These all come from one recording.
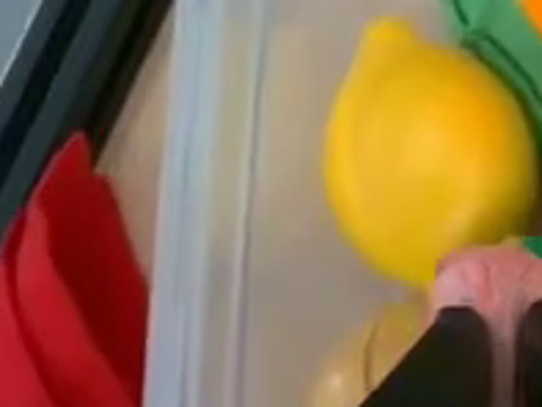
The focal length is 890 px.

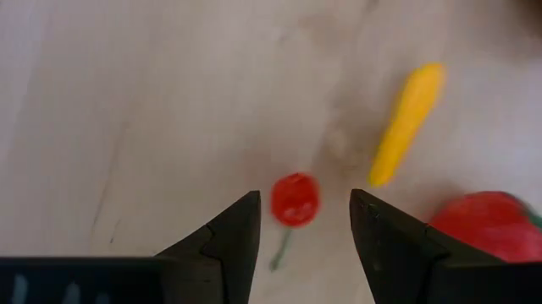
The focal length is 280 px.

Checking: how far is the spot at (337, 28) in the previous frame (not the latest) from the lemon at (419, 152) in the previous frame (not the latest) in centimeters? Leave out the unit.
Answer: 6.4
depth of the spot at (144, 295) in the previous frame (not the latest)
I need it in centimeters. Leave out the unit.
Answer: 21.2
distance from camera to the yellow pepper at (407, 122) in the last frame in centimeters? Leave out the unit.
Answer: 12.7
